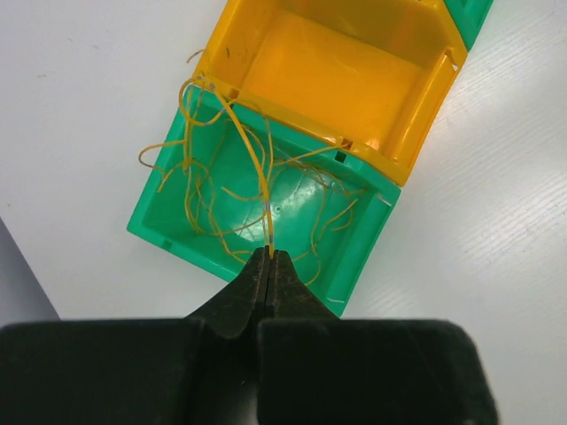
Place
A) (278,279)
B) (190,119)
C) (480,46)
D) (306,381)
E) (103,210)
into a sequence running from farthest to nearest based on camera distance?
1. (103,210)
2. (480,46)
3. (190,119)
4. (278,279)
5. (306,381)

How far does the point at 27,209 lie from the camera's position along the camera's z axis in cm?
35.3

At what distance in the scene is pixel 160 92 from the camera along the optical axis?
13.15 inches

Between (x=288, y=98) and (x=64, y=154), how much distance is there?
0.764 feet

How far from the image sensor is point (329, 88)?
1.031 feet

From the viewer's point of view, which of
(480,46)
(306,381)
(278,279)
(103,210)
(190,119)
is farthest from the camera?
(103,210)

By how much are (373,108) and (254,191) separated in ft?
0.430

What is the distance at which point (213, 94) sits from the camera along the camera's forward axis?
0.248m

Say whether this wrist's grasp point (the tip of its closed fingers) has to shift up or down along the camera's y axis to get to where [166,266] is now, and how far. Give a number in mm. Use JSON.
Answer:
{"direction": "down", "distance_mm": 32}

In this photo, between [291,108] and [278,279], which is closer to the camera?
[278,279]

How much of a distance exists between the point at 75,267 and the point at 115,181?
98 mm

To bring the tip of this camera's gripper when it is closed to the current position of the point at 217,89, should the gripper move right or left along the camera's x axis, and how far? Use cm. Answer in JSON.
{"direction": "left", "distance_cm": 4.3}

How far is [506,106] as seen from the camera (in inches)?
11.89

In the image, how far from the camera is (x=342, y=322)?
3.3 centimetres

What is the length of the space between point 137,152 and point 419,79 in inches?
10.64

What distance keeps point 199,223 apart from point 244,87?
5.25 inches

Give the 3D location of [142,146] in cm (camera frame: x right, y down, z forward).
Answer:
(-14.1, -6.9, 33.7)

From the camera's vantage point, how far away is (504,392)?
307 mm

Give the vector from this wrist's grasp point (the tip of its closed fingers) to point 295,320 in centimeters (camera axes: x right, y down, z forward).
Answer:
(0.7, -0.6, -11.6)

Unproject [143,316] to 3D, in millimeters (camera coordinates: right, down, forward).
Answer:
(-141, 98, 342)

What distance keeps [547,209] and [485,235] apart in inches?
2.22

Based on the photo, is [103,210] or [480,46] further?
[103,210]

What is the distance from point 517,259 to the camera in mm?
304

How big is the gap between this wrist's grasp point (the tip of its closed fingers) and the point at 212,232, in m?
0.186

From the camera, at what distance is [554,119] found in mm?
298

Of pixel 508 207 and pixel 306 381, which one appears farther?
pixel 508 207

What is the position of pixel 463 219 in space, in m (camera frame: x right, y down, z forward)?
(0.159, 0.001, 0.308)
